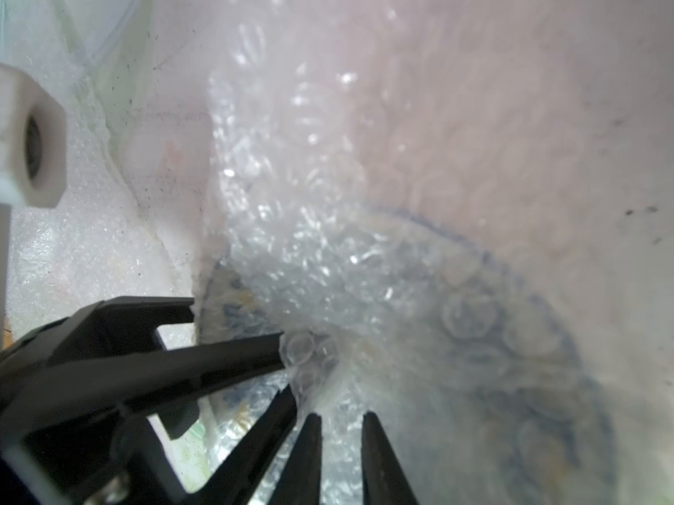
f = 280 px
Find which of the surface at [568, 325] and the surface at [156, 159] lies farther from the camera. When the surface at [568, 325] and the surface at [156, 159] are compared by camera distance, the farther is the surface at [156, 159].
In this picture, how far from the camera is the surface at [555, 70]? In camera coordinates, the surface at [555, 70] has a depth of 87mm.
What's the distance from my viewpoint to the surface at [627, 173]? From where the picture was taken, the surface at [627, 173] is about 83mm away.
